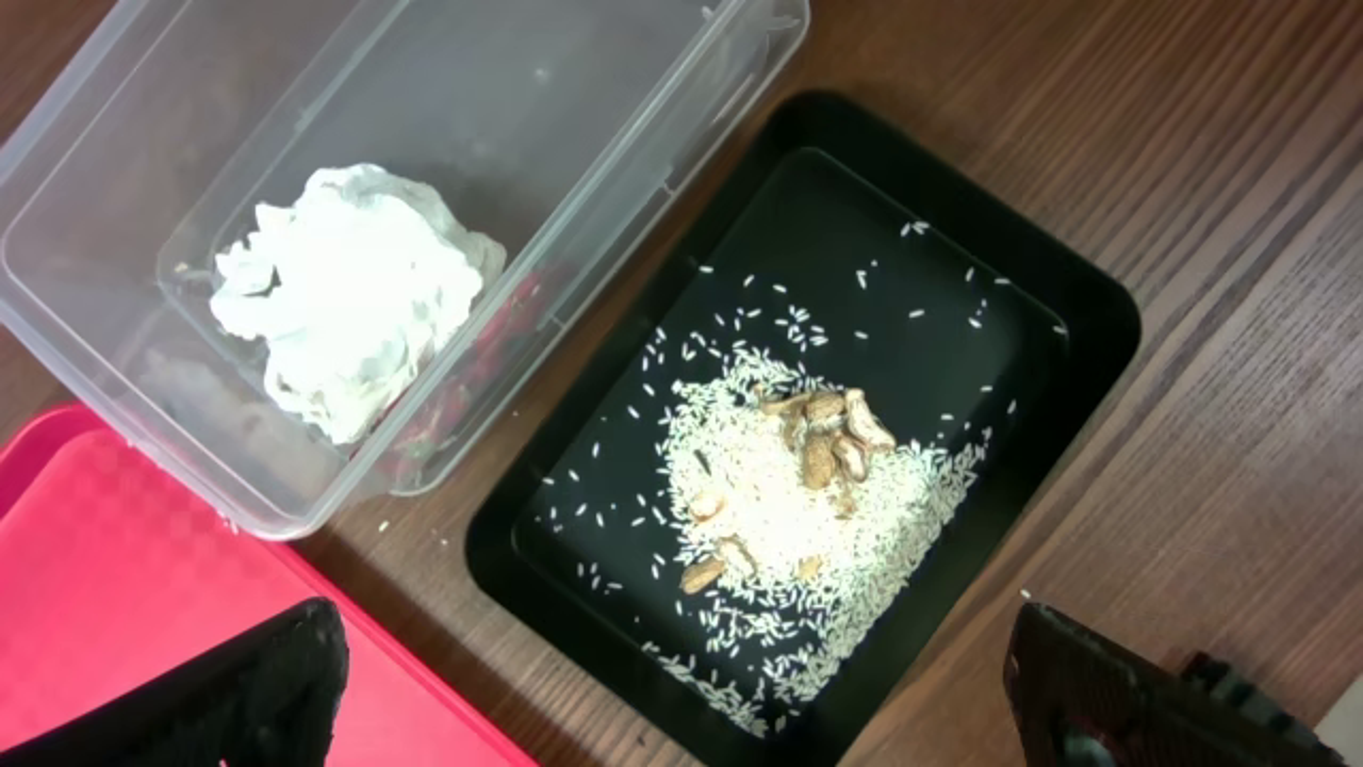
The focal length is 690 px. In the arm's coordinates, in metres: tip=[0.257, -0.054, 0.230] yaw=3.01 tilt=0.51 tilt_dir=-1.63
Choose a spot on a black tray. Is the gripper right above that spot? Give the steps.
Black tray: pixel (835, 182)
Spot straight below the gripper: (698, 494)
Error right in the image: about 0.066 m
Error up in the image: about 0.151 m
Image right, in the arm's axes = (cos(yaw), sin(yaw)) = (cos(3.01), sin(3.01)) = (-0.991, 0.131)
Image up, in the arm's axes = (-sin(yaw), cos(yaw)) = (-0.131, -0.991)
Move = error right * image right + error up * image up = 0.066 * (-0.991, 0.131) + 0.151 * (-0.131, -0.991) = (-0.085, -0.141) m
Goal = tip + move = (0.257, -0.054) + (-0.085, -0.141) = (0.172, -0.195) m
Distance to move = sqrt((-0.085)^2 + (-0.141)^2) = 0.165 m
Lined up (within 0.02 m)? 0.165 >= 0.02, so no
